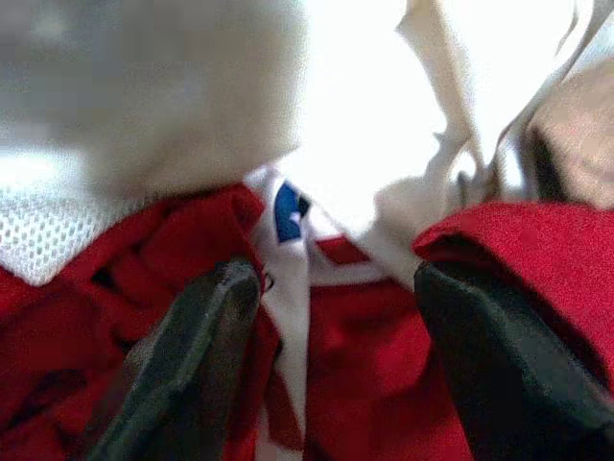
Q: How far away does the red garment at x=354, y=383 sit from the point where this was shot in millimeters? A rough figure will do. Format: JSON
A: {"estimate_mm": 118}
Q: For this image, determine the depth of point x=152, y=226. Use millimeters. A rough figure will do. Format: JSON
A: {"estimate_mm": 111}
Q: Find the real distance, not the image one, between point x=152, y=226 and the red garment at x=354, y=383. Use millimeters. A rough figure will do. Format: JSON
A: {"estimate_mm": 76}
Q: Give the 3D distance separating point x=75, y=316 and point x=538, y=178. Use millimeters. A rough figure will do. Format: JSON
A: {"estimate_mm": 144}
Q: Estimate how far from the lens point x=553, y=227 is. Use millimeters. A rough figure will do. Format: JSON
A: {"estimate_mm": 83}
